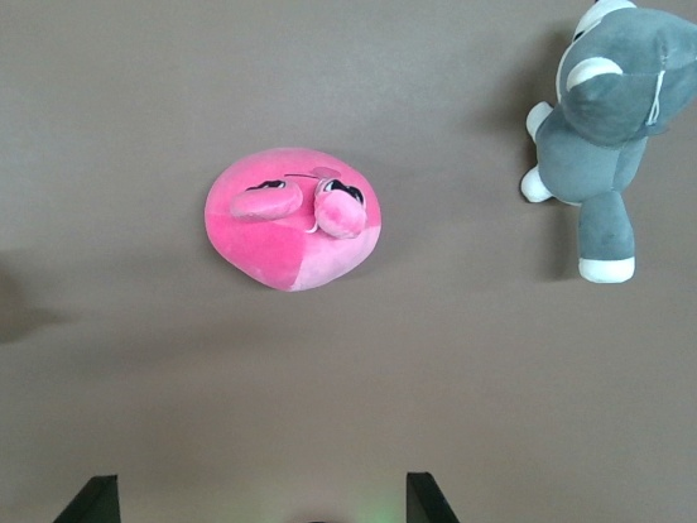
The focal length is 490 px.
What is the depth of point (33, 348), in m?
0.66
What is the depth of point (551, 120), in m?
0.52
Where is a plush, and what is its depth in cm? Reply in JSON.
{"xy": [291, 214], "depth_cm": 41.9}
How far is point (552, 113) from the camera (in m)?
0.52
